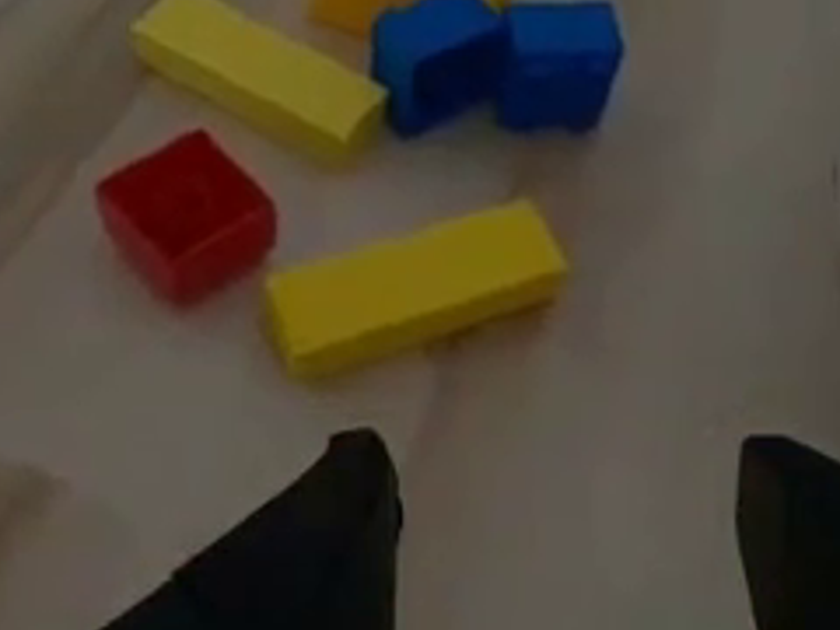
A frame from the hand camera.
The estimated width of the square blue block near (565, 36) is 31 mm.
The red block near (183, 211) measures 37 mm across.
From where the picture was taken, the square blue block near (565, 36) is about 317 mm away.
